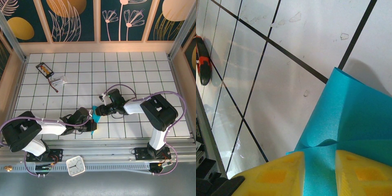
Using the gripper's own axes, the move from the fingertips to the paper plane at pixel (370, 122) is 1.0 inches to the right, 1.0 inches up and 0.0 inches back.
